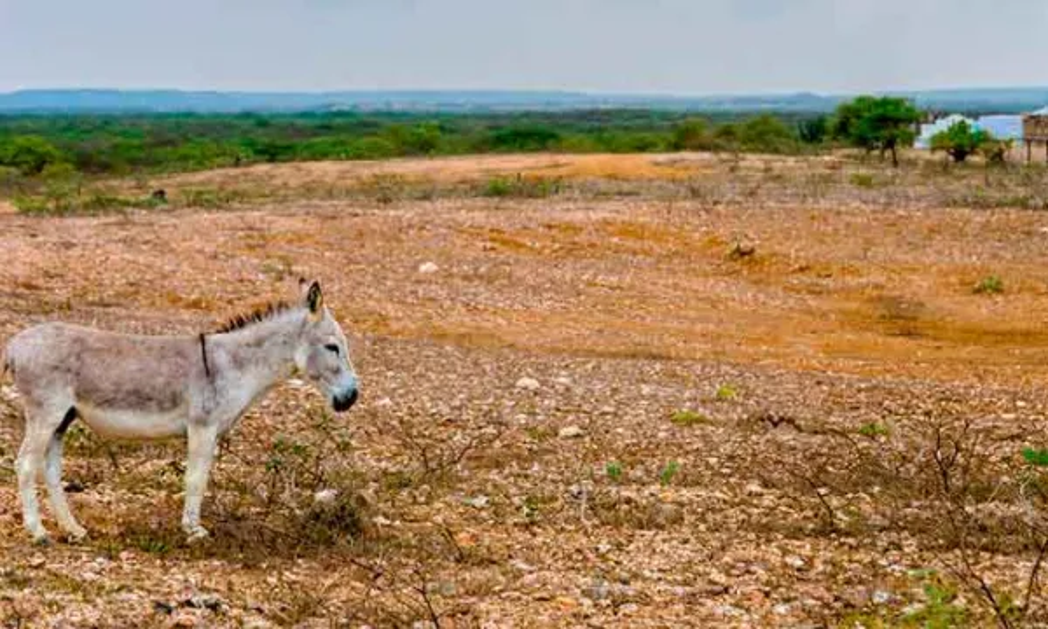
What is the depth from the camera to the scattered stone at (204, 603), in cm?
731.8
